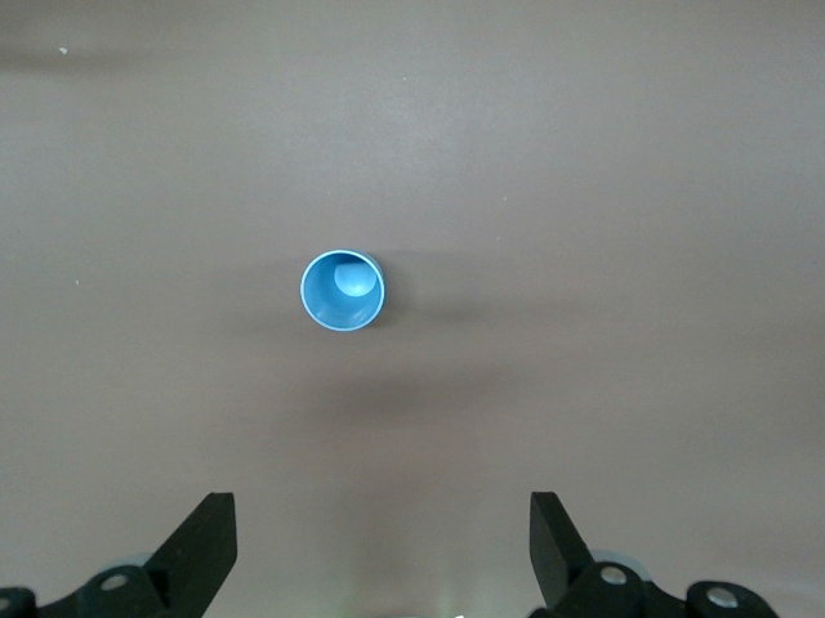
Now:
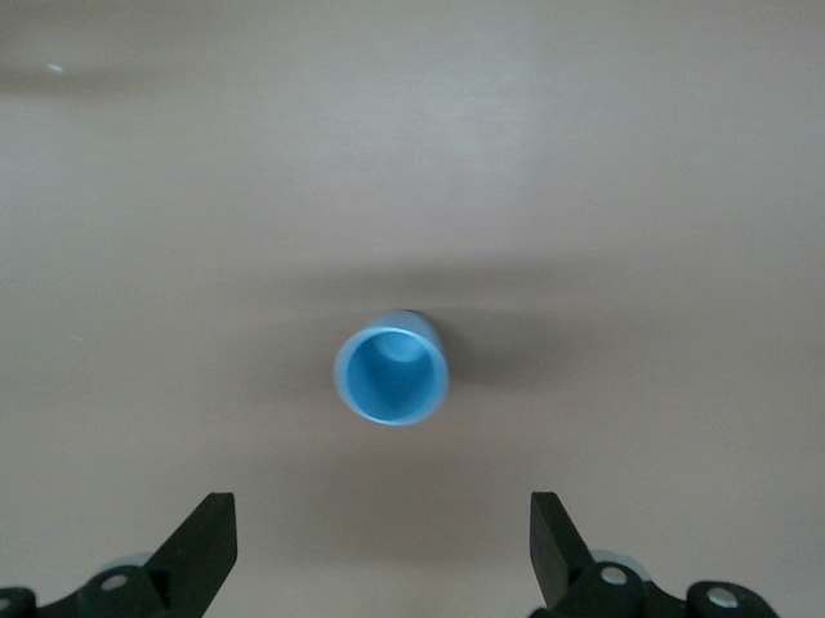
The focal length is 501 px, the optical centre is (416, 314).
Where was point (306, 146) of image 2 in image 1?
[273, 115]
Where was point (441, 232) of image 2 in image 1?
[384, 185]
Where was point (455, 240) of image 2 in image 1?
[396, 191]
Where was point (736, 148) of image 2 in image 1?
[611, 115]
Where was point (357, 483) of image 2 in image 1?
[320, 404]
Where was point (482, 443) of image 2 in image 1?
[424, 364]
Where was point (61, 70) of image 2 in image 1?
[66, 52]
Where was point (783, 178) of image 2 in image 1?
[647, 138]
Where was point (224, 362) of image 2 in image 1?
[205, 300]
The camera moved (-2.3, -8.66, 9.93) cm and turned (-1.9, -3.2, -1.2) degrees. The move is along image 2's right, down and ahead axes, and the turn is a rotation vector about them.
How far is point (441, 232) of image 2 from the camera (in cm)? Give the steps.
Same point in image 1: (384, 185)
Lens distortion: small
Without the rotation = (384, 185) rotated by (1.9, 3.2, 1.2) degrees = (415, 167)
Parallax in y = 167 - 232 = -65 px
Pixels from centre = 167 - 314 = -147 px
Depth = (focal length × move down - pixels from centre × move ahead) / parallax = (501 × (-8.66) - (-147) × 9.93) / (-65) = (-4338.66 - (-1459.71)) / (-65) = -2878.95 / (-65) = 44.3 cm
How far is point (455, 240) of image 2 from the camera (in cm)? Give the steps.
Same point in image 1: (396, 191)
Lens distortion: small
Without the rotation = (396, 191) rotated by (1.9, 3.2, 1.2) degrees = (427, 173)
Parallax in y = 173 - 240 = -67 px
Pixels from centre = 173 - 314 = -141 px
Depth = (focal length × move down - pixels from centre × move ahead) / parallax = (501 × (-8.66) - (-141) × 9.93) / (-67) = (-4338.66 - (-1400.13)) / (-67) = -2938.53 / (-67) = 43.9 cm
